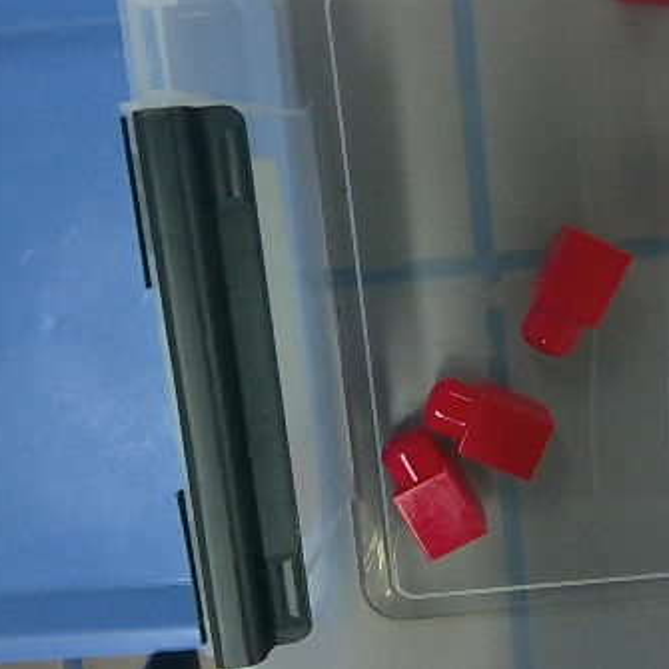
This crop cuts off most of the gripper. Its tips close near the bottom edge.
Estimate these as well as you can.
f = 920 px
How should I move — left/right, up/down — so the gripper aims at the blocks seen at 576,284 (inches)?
right by 2.5 / up by 2.0
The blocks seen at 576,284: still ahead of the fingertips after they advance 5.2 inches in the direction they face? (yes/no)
yes
